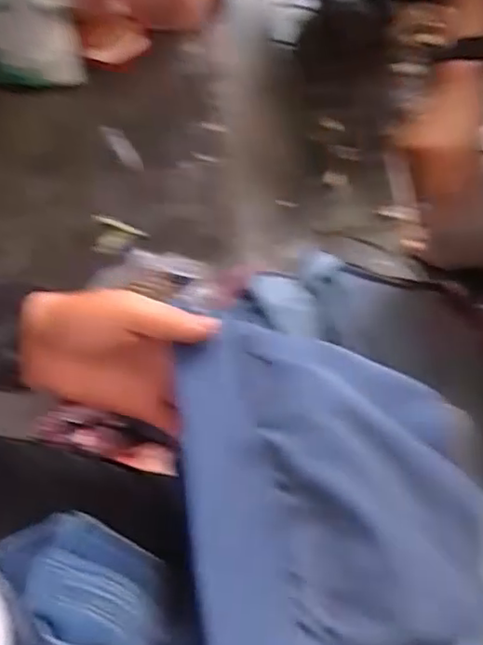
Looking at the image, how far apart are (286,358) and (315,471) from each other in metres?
0.066

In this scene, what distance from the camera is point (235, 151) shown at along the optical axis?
3.600 feet

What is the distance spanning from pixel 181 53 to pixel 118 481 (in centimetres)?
93.2

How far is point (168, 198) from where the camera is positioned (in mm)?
1082

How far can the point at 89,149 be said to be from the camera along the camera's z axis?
1.094m

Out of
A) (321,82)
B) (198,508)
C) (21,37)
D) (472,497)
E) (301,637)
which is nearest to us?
(301,637)

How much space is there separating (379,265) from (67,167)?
0.559m

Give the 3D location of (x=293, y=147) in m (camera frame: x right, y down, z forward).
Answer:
(0.095, -0.317, 1.133)

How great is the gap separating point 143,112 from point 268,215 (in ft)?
0.955

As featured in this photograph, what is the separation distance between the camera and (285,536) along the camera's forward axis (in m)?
0.334

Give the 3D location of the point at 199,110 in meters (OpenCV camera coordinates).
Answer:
(-0.072, -0.370, 1.096)

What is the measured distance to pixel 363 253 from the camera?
1074 millimetres

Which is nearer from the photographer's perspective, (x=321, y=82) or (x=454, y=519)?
(x=454, y=519)

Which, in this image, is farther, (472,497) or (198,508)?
(472,497)

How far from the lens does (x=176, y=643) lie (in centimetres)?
32.9

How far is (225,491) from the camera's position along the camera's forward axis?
1.138 feet

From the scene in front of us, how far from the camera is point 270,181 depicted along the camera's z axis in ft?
3.628

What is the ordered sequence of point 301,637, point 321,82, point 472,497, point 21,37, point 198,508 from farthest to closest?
1. point 321,82
2. point 21,37
3. point 472,497
4. point 198,508
5. point 301,637

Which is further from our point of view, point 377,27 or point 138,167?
point 377,27

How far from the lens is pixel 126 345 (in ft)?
1.342

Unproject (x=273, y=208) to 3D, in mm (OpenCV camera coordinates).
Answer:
(55, -197, 1091)

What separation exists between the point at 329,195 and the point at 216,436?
2.733 ft

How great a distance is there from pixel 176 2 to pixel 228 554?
103.4 cm
